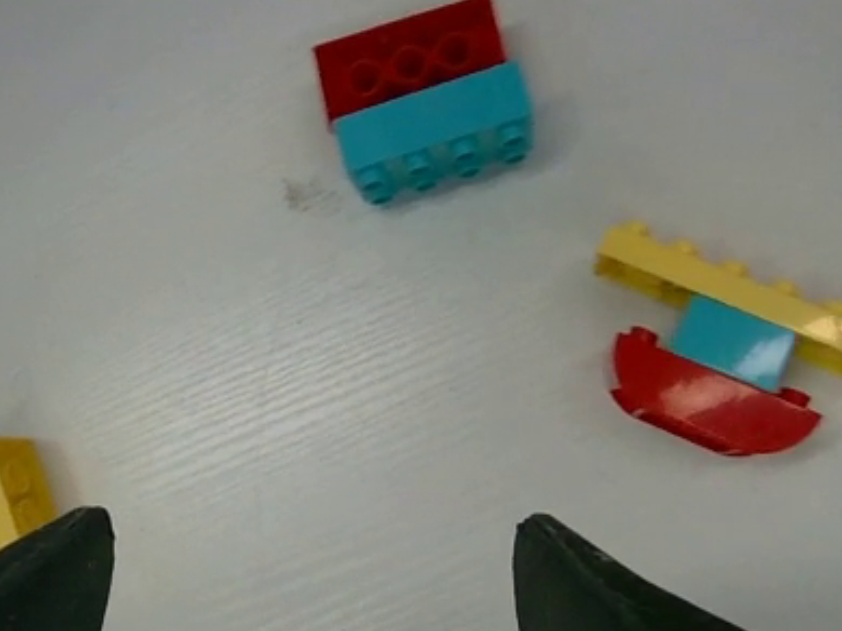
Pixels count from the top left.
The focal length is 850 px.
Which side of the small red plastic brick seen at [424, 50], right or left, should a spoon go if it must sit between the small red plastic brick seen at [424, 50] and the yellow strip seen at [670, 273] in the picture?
Right
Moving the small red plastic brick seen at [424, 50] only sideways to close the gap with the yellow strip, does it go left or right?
Right
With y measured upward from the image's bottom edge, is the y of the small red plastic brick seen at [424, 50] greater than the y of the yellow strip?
Yes
